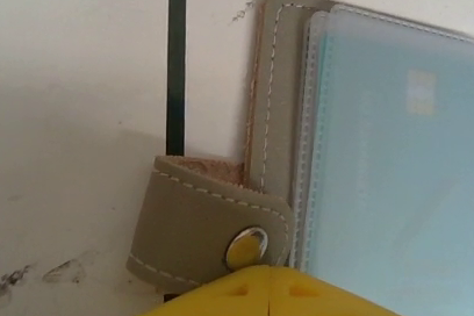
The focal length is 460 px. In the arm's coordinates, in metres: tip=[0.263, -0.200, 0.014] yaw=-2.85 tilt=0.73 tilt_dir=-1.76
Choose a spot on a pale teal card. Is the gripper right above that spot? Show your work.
Pale teal card: at (416, 143)
Going straight down, the gripper lands at: (258, 284)
Error right in the picture ~ 0.037 m
Error up in the picture ~ 0.032 m
Picture right, in the arm's axes = (cos(yaw), sin(yaw)) = (cos(-2.85), sin(-2.85)) = (-0.958, -0.287)
Picture up, in the arm's axes = (-sin(yaw), cos(yaw)) = (0.287, -0.958)
Move = error right * picture right + error up * picture up = 0.037 * (-0.958, -0.287) + 0.032 * (0.287, -0.958) = (-0.026, -0.041) m
Target = tip + move = (0.263, -0.200) + (-0.026, -0.041) = (0.237, -0.241) m
Length of the move = sqrt((-0.026)**2 + (-0.041)**2) = 0.049 m
Lined up (within 0.02 m)? 0.049 >= 0.02, so no
